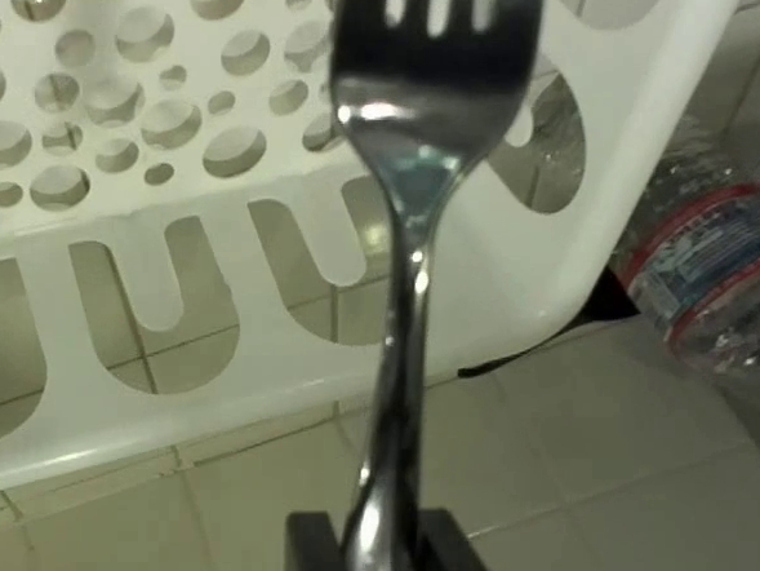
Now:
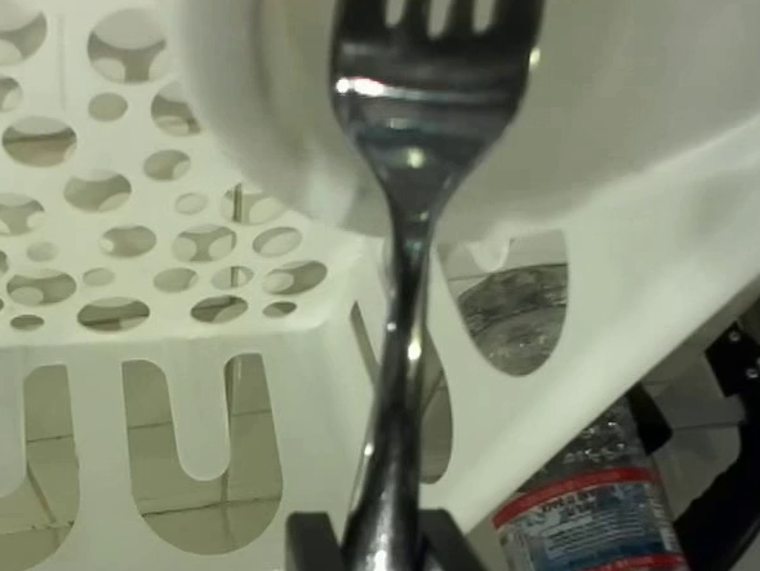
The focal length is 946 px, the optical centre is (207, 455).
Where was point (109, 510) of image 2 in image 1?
[267, 325]
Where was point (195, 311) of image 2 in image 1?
[305, 140]
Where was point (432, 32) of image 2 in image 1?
moved
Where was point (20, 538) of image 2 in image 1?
[150, 484]
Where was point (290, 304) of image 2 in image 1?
hidden
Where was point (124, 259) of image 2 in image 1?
[241, 80]
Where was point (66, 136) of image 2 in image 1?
out of view
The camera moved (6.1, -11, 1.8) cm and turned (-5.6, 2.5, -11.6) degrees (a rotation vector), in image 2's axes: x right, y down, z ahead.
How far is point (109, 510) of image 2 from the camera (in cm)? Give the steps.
Same point in image 1: (267, 325)
Lens distortion: small
Without the rotation = (267, 325) rotated by (5.6, -2.5, 11.6) degrees = (261, 241)
Disparity in y = 241 - 510 = -269 px
Pixels from centre = 241 - 455 = -214 px
Depth = (focal length * move down - pixels from centre * move ahead) / disparity = (946 * (-11) - (-214) * 1.8) / (-269) = (-10406 - (-385.2)) / (-269) = -10020.8 / (-269) = 37.3 cm
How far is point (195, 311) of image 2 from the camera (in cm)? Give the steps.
Same point in image 1: (305, 140)
Lens distortion: small
Without the rotation = (305, 140) rotated by (5.6, -2.5, 11.6) degrees = (339, 59)
Disparity in y = 59 - 311 = -252 px
Pixels from centre = 59 - 455 = -396 px
Depth = (focal length * move down - pixels from centre * move ahead) / disparity = (946 * (-11) - (-396) * 1.8) / (-252) = (-10406 - (-712.8)) / (-252) = -9693.2 / (-252) = 38.5 cm
